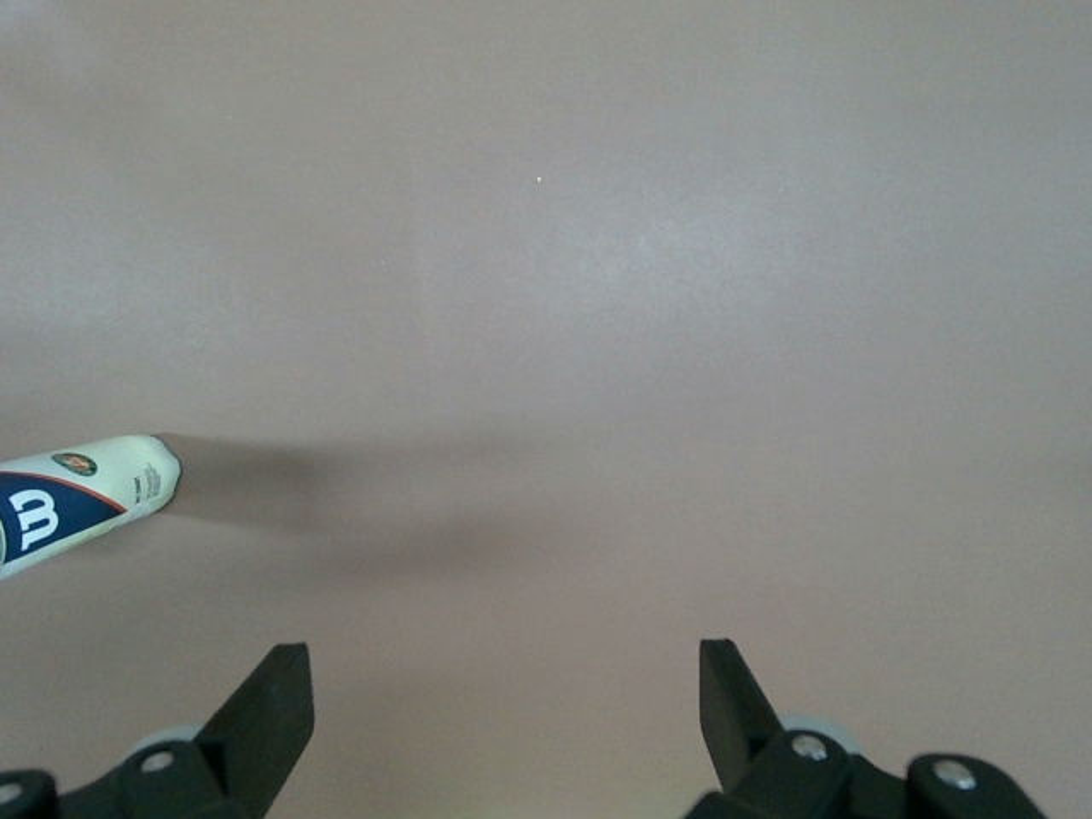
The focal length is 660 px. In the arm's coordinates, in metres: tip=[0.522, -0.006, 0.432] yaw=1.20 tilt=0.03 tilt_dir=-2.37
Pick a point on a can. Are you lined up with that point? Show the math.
Can: pixel (77, 495)
Where the gripper would land: (544, 427)
Offset right in the image ≈ -0.326 m
Offset up in the image ≈ -0.027 m
Image right, in the arm's axes = (cos(yaw), sin(yaw)) = (cos(1.20), sin(1.20)) = (0.362, 0.932)
Image up, in the arm's axes = (-sin(yaw), cos(yaw)) = (-0.932, 0.362)
Move = offset right · image right + offset up · image up = -0.326 · (0.362, 0.932) + (-0.027) · (-0.932, 0.362) = (-0.093, -0.314) m
Goal = tip + move = (0.522, -0.006) + (-0.093, -0.314) = (0.429, -0.320) m
Distance to move = √((-0.093)² + (-0.314)²) = 0.327 m
Lined up (within 0.02 m)? 0.327 ≥ 0.02, so no
